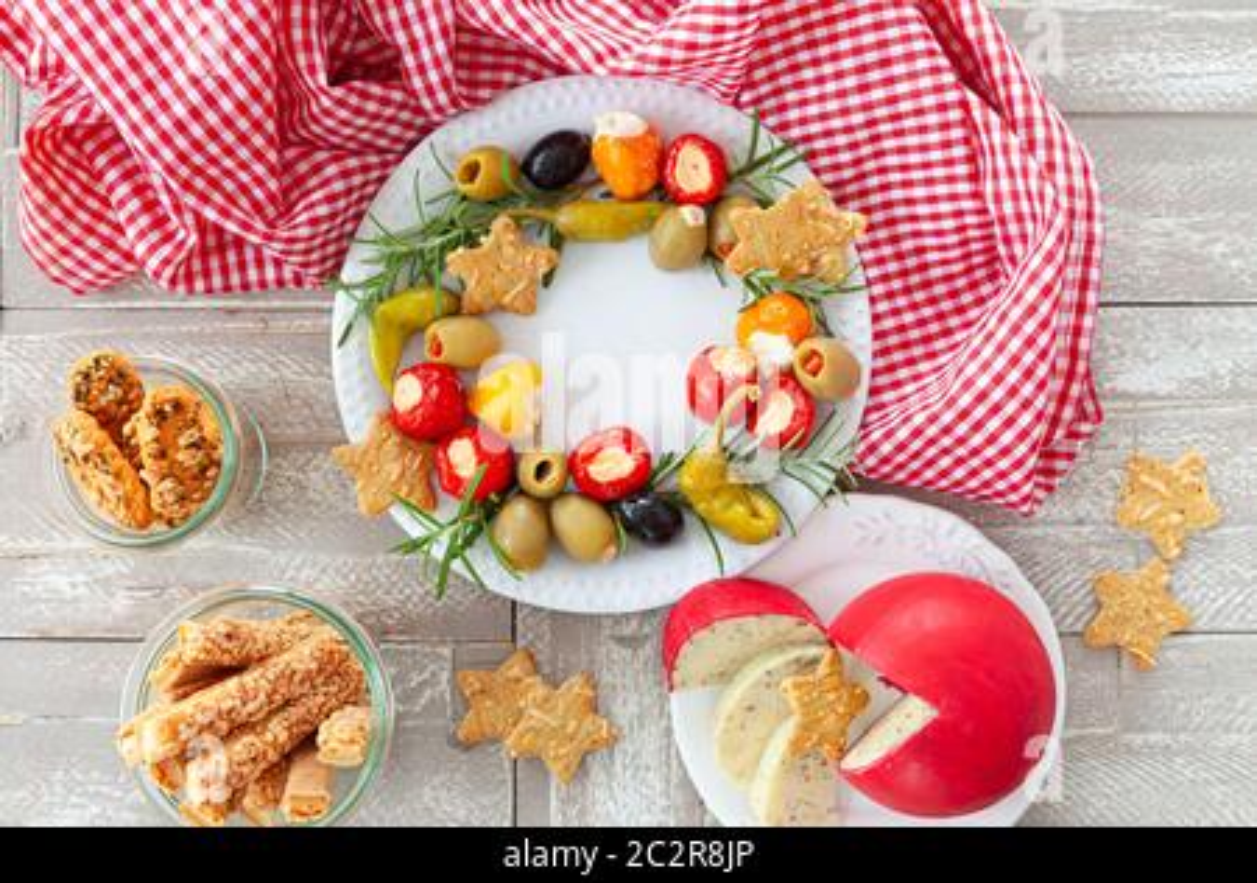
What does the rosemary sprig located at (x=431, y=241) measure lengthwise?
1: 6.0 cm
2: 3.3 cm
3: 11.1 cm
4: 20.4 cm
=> 3: 11.1 cm
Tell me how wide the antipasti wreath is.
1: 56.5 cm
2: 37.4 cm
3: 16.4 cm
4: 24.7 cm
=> 4: 24.7 cm
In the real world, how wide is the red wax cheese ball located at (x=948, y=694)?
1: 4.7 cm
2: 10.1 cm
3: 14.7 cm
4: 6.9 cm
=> 2: 10.1 cm
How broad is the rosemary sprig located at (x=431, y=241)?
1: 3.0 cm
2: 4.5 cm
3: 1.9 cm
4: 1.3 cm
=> 2: 4.5 cm
